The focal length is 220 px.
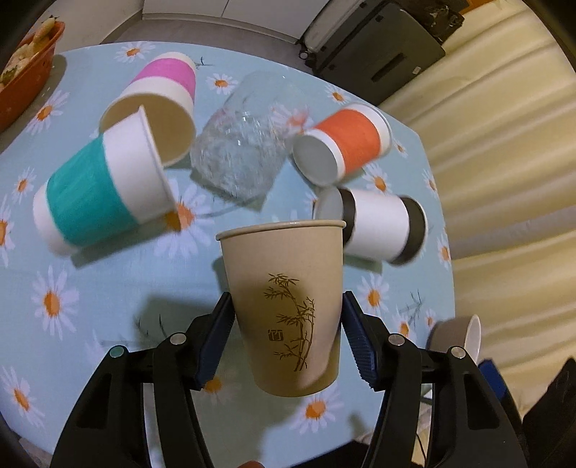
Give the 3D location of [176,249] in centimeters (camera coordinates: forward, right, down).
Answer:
(14.9, -8.3, 0.6)

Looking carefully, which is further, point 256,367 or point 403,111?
point 403,111

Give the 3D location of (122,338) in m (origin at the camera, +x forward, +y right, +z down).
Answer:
(0.115, -0.119, 0.070)

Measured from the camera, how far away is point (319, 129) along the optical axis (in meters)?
0.178

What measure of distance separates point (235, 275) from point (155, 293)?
84mm

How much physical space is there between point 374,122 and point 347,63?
35.09 inches

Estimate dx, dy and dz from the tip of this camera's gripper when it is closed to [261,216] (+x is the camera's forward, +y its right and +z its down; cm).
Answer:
(5.7, -2.3, -5.5)

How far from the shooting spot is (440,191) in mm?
775

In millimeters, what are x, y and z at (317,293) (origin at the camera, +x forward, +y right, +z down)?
(93, 12, 23)

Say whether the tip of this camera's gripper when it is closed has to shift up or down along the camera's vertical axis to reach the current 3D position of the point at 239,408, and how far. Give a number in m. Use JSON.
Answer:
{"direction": "down", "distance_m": 0.101}

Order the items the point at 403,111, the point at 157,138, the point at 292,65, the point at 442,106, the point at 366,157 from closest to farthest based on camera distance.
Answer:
the point at 157,138, the point at 366,157, the point at 442,106, the point at 403,111, the point at 292,65

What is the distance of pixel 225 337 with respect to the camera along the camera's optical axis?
0.092m

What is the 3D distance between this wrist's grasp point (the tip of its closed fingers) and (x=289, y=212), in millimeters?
92

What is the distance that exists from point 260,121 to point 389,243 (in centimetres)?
14.0

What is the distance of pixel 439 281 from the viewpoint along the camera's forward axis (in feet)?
1.007

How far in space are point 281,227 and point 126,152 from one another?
8.8 cm

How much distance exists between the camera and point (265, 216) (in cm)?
18.9

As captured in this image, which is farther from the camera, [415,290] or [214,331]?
[415,290]

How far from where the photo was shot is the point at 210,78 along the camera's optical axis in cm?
19.3

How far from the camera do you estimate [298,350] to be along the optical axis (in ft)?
0.300

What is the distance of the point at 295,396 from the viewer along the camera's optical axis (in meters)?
0.094

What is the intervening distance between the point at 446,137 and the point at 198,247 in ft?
3.340

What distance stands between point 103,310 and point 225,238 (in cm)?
11.8

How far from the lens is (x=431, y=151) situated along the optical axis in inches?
30.74

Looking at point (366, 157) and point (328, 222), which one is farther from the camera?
point (366, 157)

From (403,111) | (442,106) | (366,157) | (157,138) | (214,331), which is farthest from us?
(403,111)

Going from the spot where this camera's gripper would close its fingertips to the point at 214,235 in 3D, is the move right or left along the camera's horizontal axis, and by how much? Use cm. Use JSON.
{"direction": "left", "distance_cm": 5.8}
